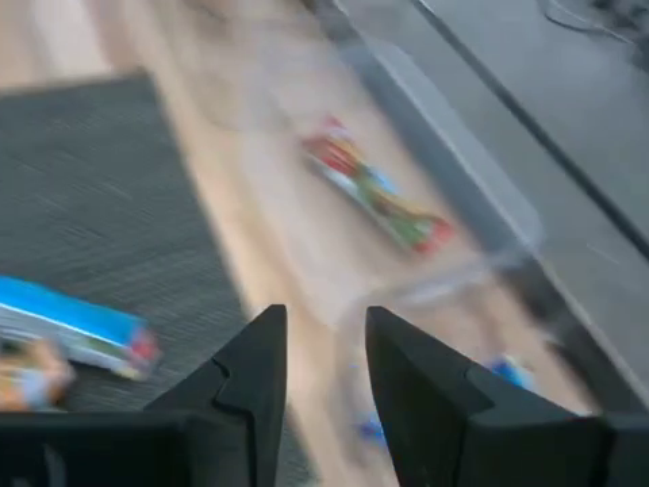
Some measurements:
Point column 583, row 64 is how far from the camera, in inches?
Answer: 91.3 in
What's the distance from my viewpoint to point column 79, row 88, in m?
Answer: 0.360 m
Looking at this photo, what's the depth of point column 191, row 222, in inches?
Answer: 12.6 in
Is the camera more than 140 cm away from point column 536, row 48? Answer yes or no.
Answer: Yes
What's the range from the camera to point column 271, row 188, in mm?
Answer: 353 mm
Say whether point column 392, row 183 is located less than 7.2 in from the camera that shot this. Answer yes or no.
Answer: No
